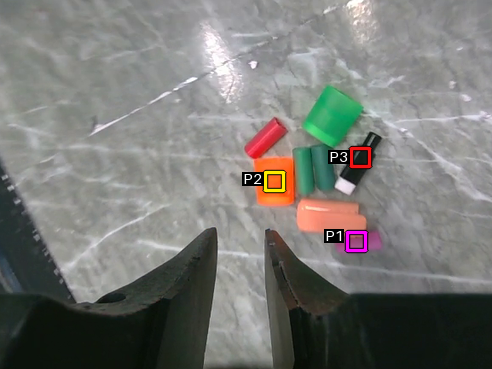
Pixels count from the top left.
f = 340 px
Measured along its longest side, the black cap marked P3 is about 4.1cm.
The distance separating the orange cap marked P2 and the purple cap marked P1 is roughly 6.8cm.
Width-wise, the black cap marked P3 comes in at 1.3cm.
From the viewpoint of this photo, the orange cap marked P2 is 22.8cm away.
